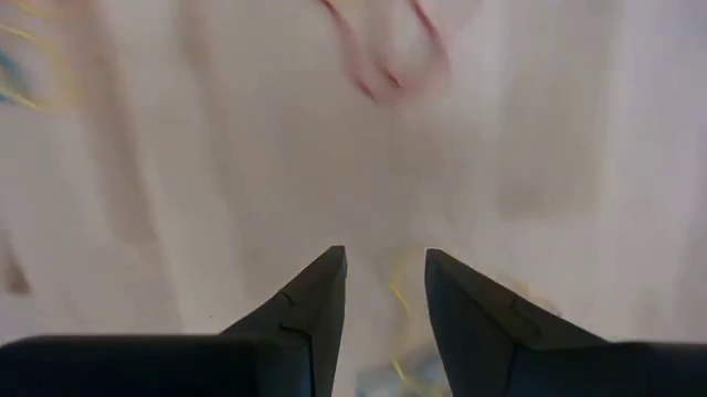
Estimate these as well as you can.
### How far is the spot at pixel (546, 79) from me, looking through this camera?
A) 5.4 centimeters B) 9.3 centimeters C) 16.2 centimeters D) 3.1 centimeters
C

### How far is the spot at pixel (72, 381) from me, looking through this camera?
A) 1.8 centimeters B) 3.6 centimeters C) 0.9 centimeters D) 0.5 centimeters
B

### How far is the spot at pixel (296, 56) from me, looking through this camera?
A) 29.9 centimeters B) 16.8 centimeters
B

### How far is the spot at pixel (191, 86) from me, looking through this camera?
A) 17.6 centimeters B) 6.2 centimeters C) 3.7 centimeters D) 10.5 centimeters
A

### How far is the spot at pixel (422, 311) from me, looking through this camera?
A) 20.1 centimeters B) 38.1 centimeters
A

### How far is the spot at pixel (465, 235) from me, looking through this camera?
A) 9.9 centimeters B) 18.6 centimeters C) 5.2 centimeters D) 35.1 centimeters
B

